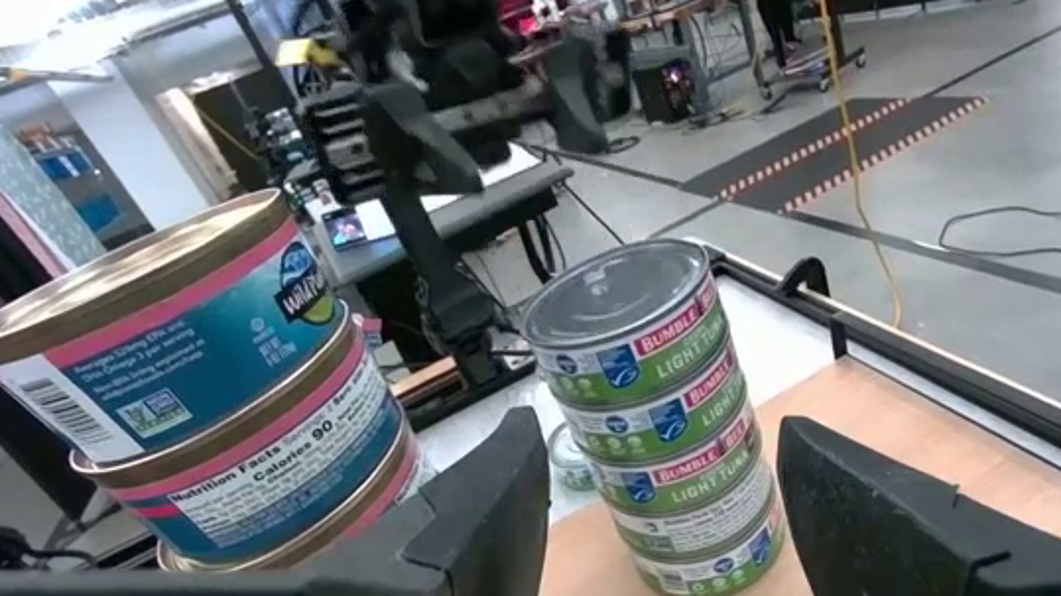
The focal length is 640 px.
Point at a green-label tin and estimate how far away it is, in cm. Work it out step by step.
Location: (674, 484)
Edges: (605, 498), (758, 444)
Size in the image = √((758 − 605)² + (498 − 444)²) = 162 px
True size ≈ 7.3 cm
Distance from the camera = focal length × true size ÷ size in the image = 640 × 7.3 ÷ 162 = 28.8 cm
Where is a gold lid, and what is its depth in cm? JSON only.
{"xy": [162, 260], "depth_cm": 15.5}
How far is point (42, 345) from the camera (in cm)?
14.1
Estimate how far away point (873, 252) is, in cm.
259.2
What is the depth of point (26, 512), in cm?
301.0
